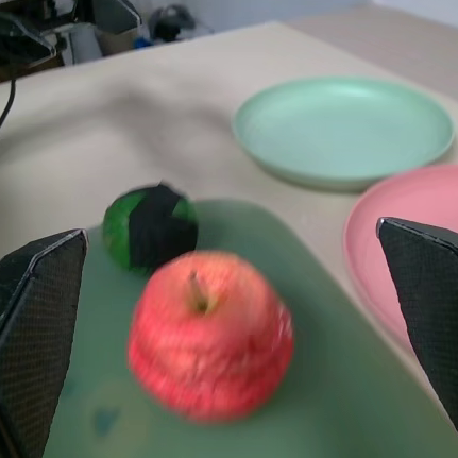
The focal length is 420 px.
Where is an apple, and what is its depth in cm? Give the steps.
Location: (211, 337)
Endpoints: (175, 410), (248, 264)
Span in pixels = sqrt((248 - 175)**2 + (410 - 264)**2) = 163 px
True span ~ 7.5 cm
Distance from the camera = focal length * true span / span in pixels = 420 * 7.5 / 163 = 19.3 cm
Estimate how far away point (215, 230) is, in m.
0.318
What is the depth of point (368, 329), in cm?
23.6
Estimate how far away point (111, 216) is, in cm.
26.5
